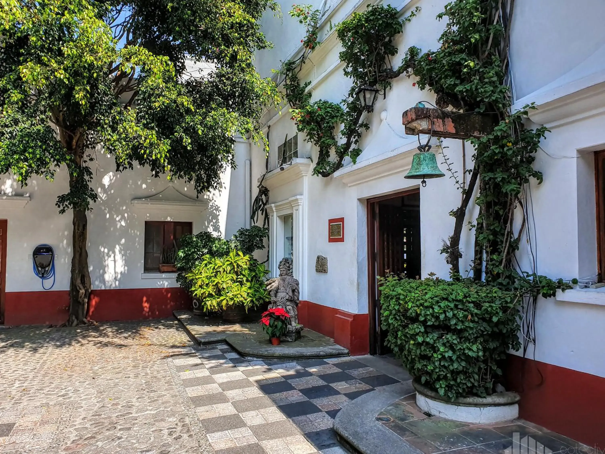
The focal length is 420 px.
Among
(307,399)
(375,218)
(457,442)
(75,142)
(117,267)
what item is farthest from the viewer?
(117,267)

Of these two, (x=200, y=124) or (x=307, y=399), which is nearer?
(x=307, y=399)

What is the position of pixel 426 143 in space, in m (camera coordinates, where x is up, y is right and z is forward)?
(0.77, 1.15, 3.87)

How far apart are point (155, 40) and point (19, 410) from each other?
6.44 m

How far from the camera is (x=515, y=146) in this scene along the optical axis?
3.74 metres

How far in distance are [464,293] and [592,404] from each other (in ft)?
4.01

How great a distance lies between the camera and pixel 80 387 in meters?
5.19

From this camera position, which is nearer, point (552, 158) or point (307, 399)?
point (552, 158)

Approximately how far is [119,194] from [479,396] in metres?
8.89

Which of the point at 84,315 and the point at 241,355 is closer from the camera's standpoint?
the point at 241,355

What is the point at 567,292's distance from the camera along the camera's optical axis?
3393 millimetres

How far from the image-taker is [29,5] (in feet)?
19.2

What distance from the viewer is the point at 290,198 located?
8.48 metres

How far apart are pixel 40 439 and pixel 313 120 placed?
5554 mm

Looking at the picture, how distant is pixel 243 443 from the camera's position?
3662mm

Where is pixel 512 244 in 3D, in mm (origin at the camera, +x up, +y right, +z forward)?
(-161, 1935, 3859)

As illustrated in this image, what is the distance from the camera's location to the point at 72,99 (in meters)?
6.12

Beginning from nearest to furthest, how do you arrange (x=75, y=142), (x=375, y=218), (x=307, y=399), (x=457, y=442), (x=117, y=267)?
(x=457, y=442)
(x=307, y=399)
(x=375, y=218)
(x=75, y=142)
(x=117, y=267)

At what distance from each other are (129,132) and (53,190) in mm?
4161

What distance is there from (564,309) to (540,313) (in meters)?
0.23

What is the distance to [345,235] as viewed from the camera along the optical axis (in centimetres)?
674

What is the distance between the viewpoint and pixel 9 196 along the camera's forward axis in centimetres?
884

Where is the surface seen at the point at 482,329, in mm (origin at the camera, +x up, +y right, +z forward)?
(-878, 1546, 3594)
